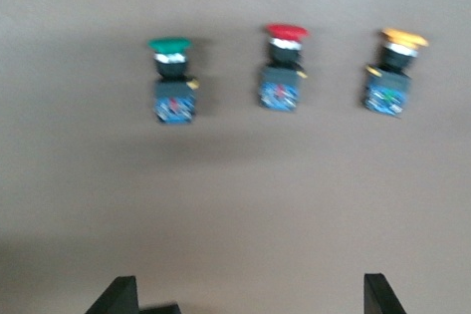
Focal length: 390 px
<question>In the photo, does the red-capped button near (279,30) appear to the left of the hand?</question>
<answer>no</answer>
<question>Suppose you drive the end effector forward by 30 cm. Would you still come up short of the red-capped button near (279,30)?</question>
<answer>no</answer>
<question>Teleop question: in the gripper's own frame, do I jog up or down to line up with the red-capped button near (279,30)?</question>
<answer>up</answer>
